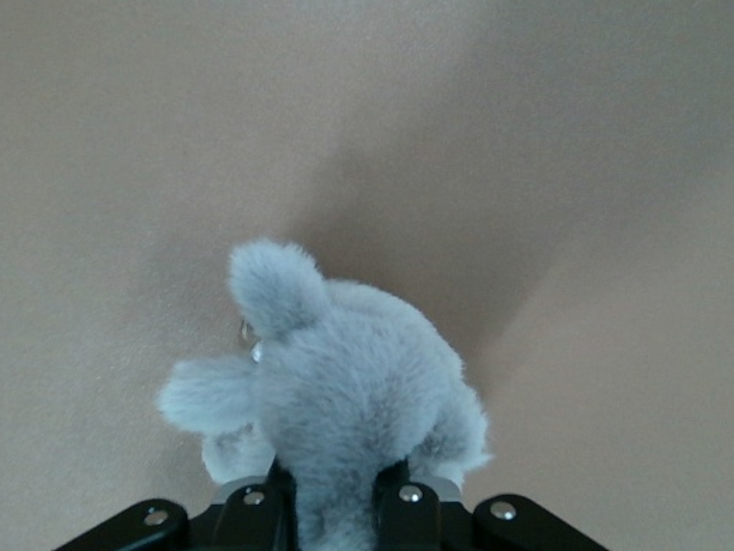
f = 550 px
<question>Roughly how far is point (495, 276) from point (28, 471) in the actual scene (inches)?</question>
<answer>They're about 7in apart.</answer>
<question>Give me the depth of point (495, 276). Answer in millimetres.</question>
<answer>Around 191mm.</answer>
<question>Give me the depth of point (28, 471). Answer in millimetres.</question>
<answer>Roughly 206mm.</answer>
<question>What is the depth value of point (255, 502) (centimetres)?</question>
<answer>About 12cm from the camera.</answer>
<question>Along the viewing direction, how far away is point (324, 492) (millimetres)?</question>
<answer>Roughly 128mm.</answer>
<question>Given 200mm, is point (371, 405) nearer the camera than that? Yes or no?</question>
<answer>Yes.</answer>
